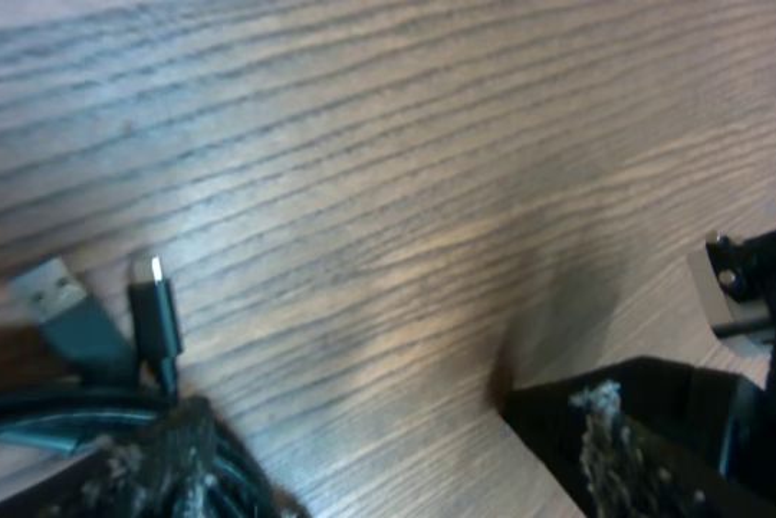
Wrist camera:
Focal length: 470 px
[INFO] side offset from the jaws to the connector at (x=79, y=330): Left 3.4 inches.
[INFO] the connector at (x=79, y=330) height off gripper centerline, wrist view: Up 0.1 inches.
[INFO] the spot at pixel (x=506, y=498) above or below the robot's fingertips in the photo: Below.
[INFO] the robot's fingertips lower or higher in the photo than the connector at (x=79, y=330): Lower.
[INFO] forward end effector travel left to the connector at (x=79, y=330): 1.2 inches.
